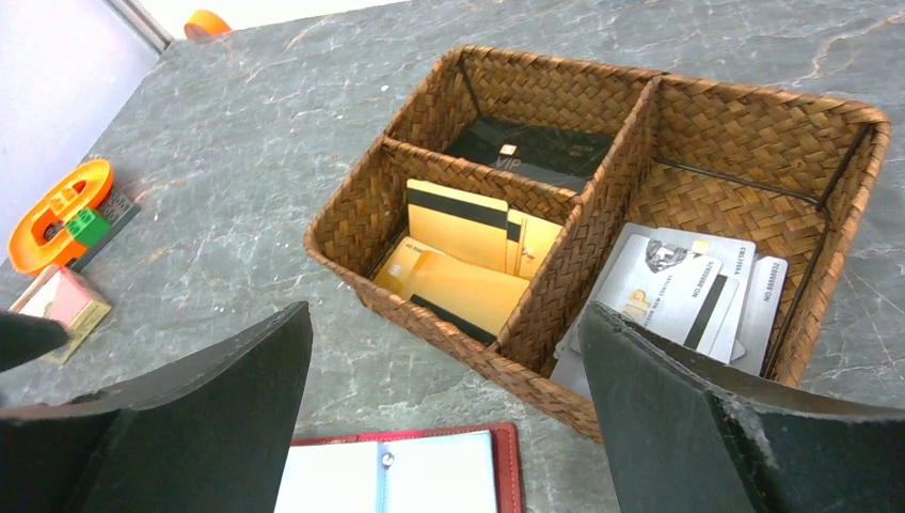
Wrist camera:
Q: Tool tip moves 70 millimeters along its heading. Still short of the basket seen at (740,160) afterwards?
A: Yes.
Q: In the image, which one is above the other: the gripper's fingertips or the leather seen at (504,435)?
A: In the image, the gripper's fingertips are above the leather seen at (504,435).
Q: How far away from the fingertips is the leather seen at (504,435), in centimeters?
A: That's about 14.8 centimeters.
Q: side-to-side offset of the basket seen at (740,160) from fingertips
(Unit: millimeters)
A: Looks like 178 millimeters to the right.
